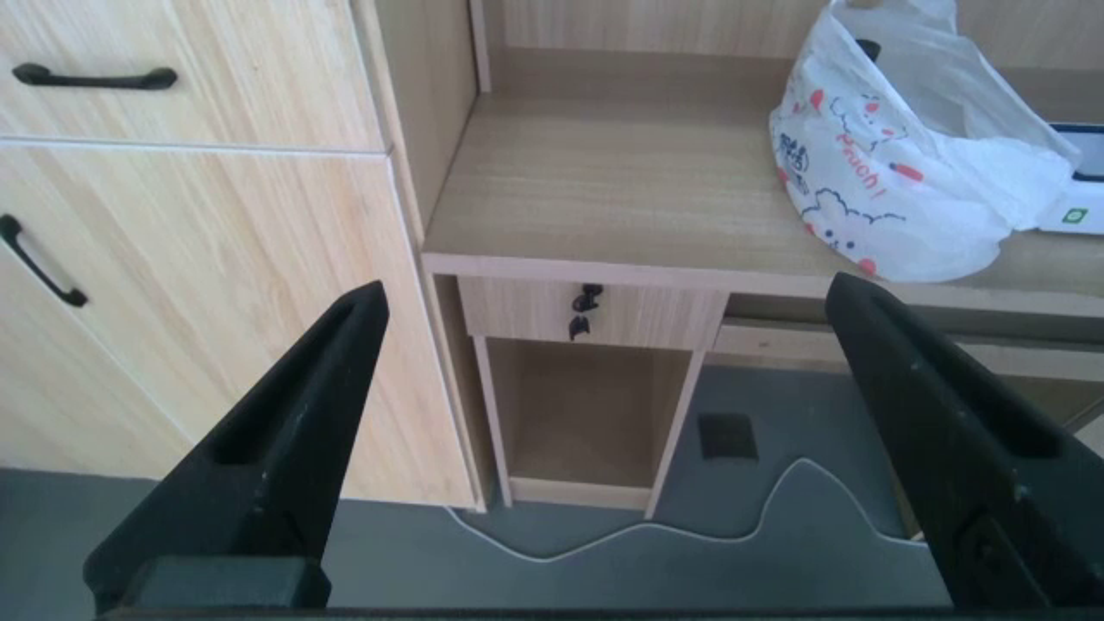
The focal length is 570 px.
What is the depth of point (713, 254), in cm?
54.8
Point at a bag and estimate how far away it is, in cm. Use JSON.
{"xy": [925, 166], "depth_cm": 47.7}
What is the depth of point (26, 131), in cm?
47.2
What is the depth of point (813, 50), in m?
0.578
